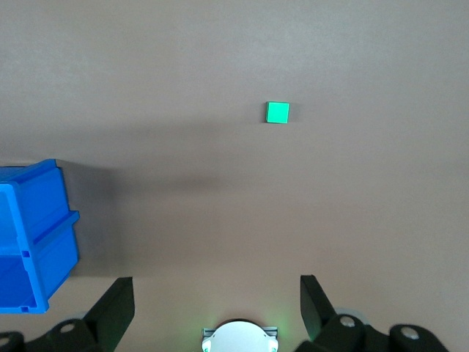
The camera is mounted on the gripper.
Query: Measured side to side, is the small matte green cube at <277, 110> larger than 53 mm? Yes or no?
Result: no
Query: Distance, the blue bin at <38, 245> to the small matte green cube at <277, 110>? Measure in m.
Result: approx. 0.478 m
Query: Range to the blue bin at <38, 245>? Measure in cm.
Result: approx. 48.7 cm
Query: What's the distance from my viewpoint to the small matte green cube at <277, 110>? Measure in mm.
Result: approx. 500 mm
